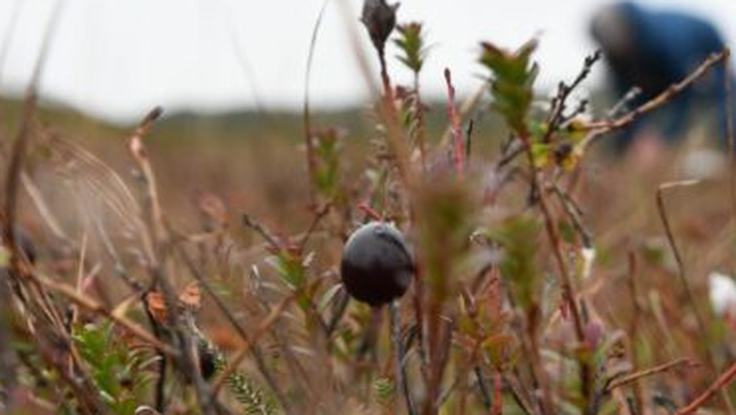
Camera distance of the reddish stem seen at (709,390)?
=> 29.8 cm
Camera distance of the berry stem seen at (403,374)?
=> 29.9 cm
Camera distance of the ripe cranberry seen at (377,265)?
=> 29.3 cm
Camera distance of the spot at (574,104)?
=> 30.1 cm
